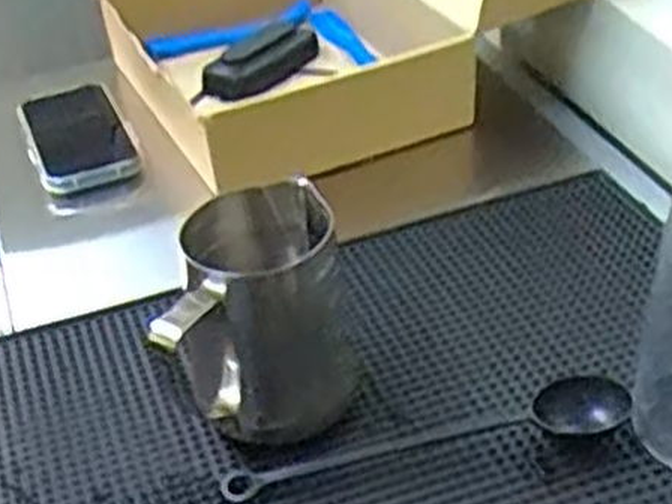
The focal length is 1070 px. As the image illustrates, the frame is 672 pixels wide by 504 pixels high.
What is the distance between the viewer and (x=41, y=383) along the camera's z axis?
2.005 ft

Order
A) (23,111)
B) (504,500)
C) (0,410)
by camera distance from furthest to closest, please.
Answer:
(23,111) → (0,410) → (504,500)

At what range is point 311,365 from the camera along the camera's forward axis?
1.794 feet

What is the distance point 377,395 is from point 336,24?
17.91 inches

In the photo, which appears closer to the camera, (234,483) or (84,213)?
(234,483)

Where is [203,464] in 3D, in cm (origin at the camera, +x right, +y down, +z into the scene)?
(-6.8, 10.9, 54.0)

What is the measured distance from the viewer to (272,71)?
0.839m

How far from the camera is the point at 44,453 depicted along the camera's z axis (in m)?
0.564

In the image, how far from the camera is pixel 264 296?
53.6cm

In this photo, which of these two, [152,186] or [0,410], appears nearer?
[0,410]

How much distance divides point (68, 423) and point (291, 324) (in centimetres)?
14.4

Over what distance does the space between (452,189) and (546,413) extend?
31.8 cm

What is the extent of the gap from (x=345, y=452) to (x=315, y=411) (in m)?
0.027

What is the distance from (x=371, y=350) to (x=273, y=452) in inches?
3.50

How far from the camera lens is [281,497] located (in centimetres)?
52.2

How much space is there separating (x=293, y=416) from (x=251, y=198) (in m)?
0.113

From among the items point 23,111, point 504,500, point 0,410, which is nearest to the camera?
point 504,500

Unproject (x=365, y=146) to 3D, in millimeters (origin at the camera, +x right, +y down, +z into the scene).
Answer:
(20, -73, 753)

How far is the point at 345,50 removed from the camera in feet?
3.033

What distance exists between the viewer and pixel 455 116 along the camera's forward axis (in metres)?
0.785

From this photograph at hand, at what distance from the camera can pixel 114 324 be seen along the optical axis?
65.4 centimetres

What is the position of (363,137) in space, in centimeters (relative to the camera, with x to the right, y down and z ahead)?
(1.9, -7.9, 74.8)

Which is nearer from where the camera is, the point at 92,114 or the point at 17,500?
the point at 17,500
